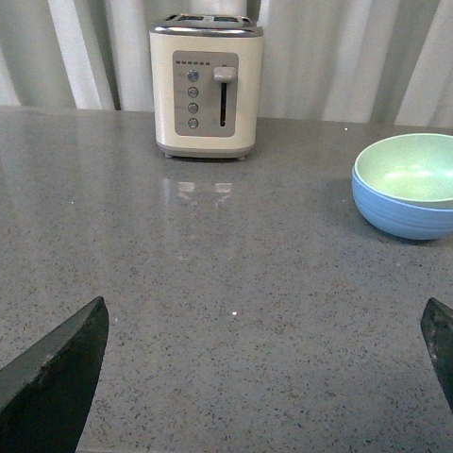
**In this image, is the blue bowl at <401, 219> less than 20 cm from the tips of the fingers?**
No

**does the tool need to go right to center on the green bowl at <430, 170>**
Yes

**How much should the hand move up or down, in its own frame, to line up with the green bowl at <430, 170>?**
8.7 cm down

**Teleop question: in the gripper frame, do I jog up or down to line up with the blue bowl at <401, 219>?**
Down

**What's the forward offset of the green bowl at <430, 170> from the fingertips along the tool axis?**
~33.7 cm

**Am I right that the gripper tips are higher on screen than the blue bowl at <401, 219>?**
No

